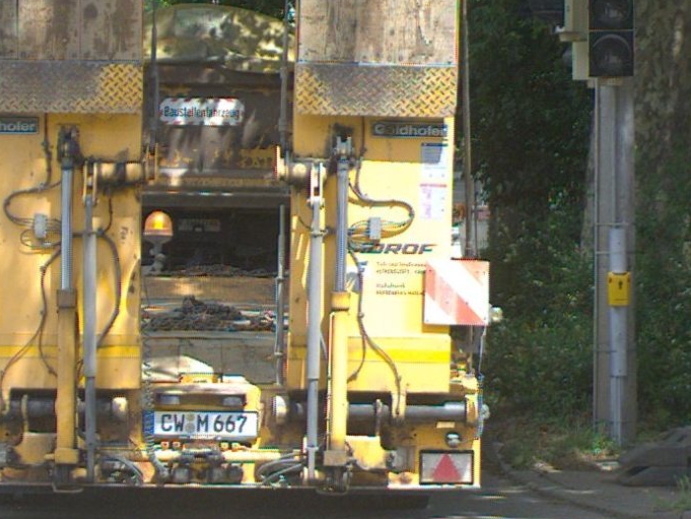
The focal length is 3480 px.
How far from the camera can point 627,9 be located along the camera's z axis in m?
20.2

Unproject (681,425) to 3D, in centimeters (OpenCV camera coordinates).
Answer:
(200, 98, 2078)

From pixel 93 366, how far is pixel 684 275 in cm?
763

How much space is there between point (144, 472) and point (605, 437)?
5521mm

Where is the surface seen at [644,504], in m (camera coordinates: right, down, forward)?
(1.51, 1.23, 17.60)

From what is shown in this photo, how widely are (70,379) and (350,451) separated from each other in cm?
125

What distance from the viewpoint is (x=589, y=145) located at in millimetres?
27912

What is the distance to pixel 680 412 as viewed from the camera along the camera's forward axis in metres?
21.0

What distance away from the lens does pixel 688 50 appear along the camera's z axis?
24064 millimetres

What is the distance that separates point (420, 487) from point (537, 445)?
16.2ft

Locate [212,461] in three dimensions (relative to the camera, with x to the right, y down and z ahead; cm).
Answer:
(-59, 88, 1530)

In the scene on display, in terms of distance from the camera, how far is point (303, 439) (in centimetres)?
1530

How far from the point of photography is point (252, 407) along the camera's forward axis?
602 inches

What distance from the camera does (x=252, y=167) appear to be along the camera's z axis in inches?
1032

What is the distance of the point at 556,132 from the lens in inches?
1070

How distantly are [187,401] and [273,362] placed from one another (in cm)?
72

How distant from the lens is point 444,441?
15341mm
